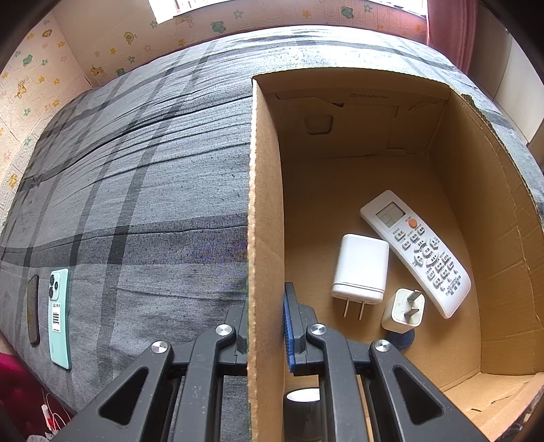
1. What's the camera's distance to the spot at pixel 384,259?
148mm
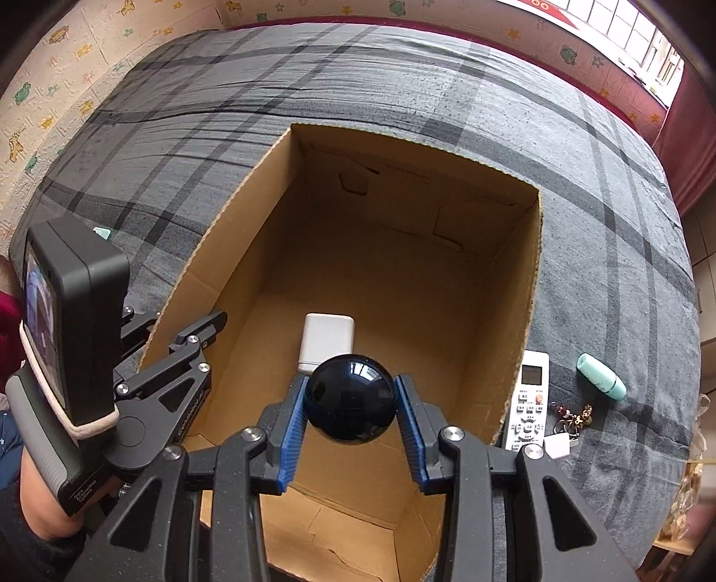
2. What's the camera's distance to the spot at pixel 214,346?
221mm
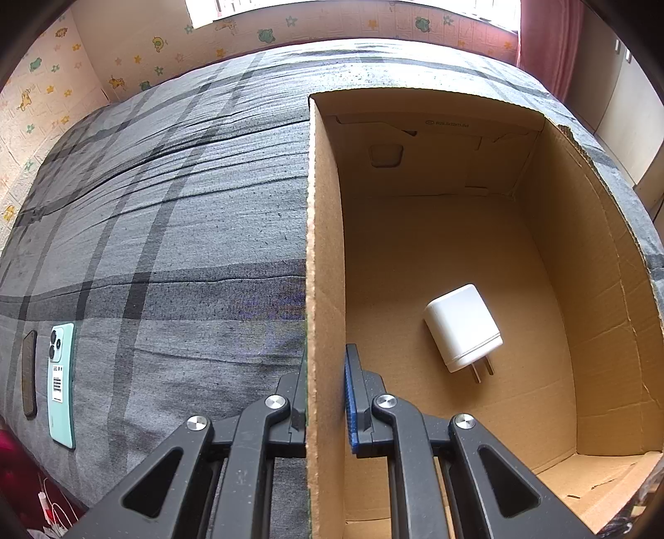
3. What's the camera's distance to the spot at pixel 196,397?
168mm
